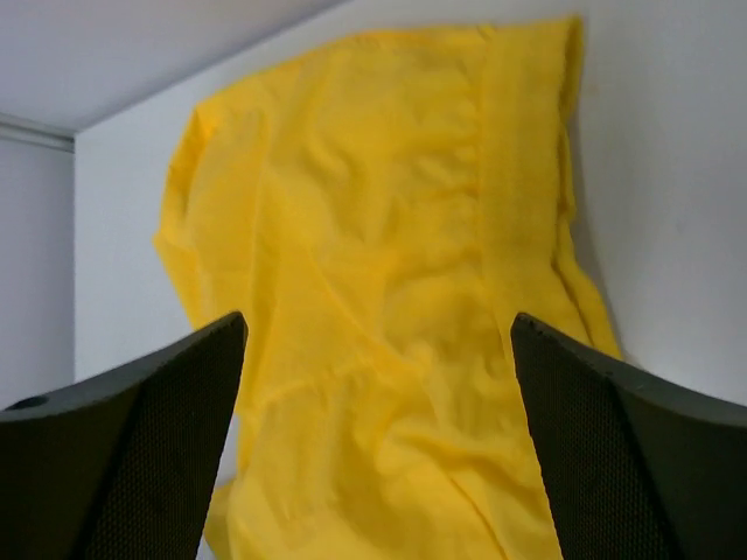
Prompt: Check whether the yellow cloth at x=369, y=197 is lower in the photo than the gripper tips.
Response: No.

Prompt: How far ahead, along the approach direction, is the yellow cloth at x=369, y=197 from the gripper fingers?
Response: 6.6 inches.

